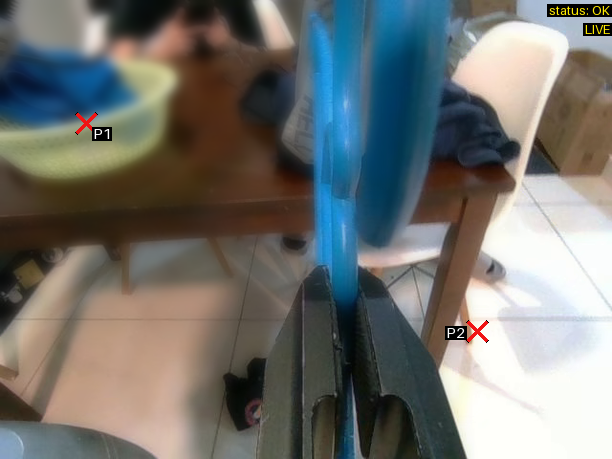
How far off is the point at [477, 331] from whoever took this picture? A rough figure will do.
about 1053 mm

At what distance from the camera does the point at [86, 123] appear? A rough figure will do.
about 473 mm

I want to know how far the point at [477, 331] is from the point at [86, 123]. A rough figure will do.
about 1029 mm

